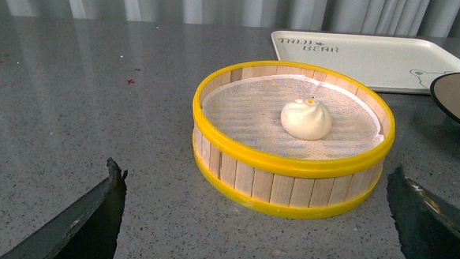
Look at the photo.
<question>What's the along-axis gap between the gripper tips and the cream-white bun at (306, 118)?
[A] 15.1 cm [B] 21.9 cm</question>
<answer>B</answer>
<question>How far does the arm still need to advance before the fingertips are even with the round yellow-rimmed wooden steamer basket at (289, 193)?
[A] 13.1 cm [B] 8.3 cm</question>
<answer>A</answer>
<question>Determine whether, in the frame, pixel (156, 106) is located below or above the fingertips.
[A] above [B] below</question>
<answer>A</answer>
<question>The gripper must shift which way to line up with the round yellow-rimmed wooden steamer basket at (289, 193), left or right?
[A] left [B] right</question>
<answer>B</answer>
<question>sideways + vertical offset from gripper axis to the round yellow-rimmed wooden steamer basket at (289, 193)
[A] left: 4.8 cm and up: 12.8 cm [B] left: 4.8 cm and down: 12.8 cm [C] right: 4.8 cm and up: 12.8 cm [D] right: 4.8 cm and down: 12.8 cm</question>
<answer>D</answer>
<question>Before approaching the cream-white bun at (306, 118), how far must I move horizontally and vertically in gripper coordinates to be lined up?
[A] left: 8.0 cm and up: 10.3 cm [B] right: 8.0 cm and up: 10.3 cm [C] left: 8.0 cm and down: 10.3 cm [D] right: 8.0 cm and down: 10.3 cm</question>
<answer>D</answer>
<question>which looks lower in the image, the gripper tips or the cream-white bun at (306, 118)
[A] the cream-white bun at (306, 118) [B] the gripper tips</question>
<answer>B</answer>
